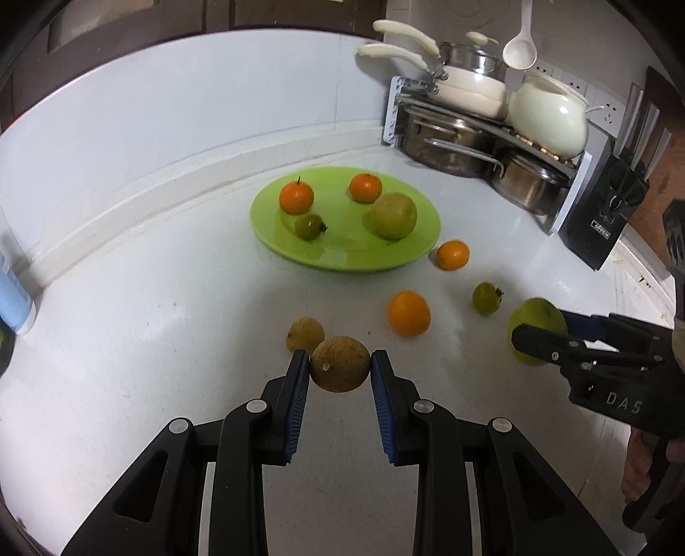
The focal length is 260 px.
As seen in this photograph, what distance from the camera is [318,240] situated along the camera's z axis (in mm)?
266

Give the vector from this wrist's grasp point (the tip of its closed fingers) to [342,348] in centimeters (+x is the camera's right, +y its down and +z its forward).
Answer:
(0.2, -0.9, -1.5)

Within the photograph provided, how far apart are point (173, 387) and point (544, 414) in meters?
0.300

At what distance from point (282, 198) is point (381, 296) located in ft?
0.517

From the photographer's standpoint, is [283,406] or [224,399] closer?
[283,406]

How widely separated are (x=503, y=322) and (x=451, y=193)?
25.5cm

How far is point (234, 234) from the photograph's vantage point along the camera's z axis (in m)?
0.279

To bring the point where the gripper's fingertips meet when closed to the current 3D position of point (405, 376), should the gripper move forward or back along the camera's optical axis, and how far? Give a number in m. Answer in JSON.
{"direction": "forward", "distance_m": 0.051}

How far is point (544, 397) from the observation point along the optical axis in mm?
165

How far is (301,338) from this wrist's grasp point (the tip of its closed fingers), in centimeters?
5.1

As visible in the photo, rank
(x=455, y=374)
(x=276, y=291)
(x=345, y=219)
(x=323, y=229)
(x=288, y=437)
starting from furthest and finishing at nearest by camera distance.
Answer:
(x=345, y=219) → (x=323, y=229) → (x=276, y=291) → (x=455, y=374) → (x=288, y=437)

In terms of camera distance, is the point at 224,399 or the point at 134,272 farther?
the point at 134,272

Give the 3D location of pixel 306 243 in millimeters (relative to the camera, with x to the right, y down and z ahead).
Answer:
(-33, -46, 253)

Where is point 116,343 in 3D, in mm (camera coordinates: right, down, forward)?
(-205, 49, 173)

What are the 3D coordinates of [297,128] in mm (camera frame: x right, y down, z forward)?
(-73, -282, 393)

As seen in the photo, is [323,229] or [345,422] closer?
[345,422]

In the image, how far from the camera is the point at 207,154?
0.319m

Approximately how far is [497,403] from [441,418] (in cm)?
14.1

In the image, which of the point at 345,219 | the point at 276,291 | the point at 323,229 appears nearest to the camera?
the point at 276,291

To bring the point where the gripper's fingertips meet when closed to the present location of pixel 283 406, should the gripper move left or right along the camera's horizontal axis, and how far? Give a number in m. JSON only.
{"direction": "left", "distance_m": 0.018}

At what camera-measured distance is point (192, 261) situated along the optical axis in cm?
24.7

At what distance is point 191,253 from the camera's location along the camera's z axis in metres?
0.254

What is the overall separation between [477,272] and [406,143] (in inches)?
13.77

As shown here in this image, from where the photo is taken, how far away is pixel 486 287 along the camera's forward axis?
21.4cm

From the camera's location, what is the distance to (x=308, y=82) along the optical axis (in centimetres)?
33.8

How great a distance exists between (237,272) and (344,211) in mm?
148

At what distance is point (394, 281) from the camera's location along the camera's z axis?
24.4 cm
